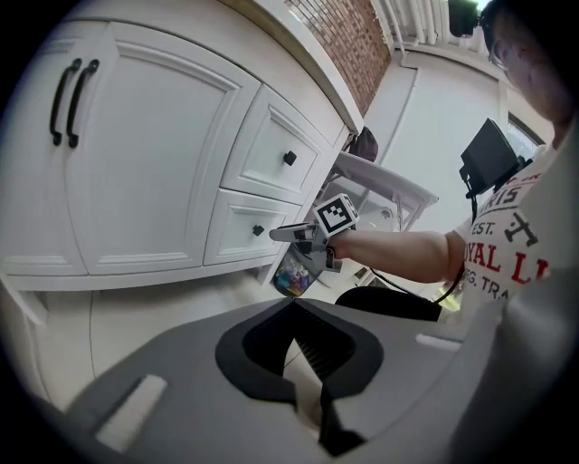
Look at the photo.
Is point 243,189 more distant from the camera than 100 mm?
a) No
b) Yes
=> b)
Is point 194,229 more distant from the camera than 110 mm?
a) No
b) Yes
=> b)
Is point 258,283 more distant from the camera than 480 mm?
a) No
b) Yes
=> b)
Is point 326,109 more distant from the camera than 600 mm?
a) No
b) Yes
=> a)
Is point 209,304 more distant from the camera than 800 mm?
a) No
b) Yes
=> a)
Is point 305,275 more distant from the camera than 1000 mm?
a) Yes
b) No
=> b)
